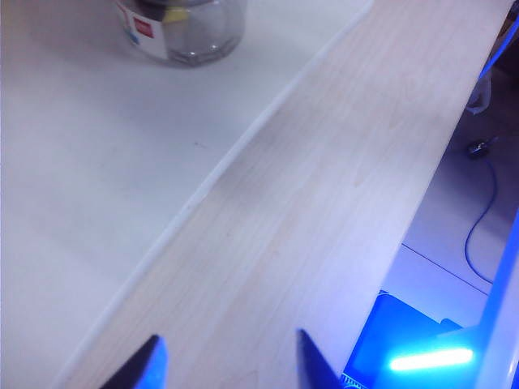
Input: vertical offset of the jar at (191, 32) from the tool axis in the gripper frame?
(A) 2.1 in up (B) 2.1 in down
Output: A
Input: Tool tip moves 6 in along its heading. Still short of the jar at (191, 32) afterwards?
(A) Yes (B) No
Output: A
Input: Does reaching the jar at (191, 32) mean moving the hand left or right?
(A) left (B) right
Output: A
